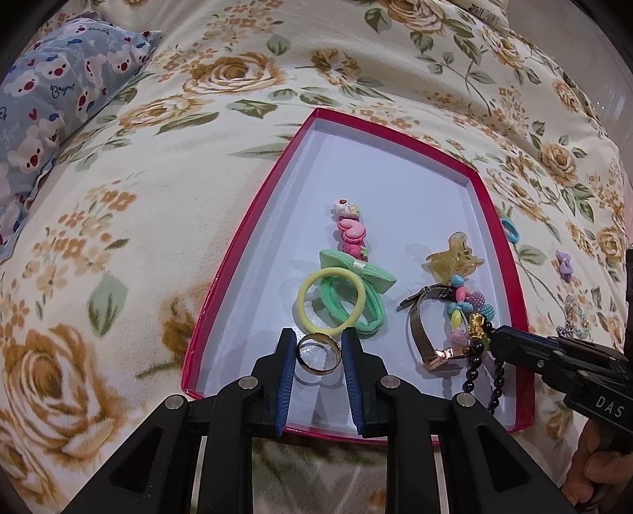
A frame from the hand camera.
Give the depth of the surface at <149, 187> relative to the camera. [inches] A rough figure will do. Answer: approximately 8 inches
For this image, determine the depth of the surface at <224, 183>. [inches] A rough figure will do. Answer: approximately 9 inches
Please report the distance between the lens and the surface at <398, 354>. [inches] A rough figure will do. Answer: approximately 6 inches
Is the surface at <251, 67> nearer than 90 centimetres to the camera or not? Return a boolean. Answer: true
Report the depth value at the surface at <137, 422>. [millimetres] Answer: approximately 102 millimetres
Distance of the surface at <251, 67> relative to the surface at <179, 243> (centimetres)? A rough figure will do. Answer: approximately 41 centimetres
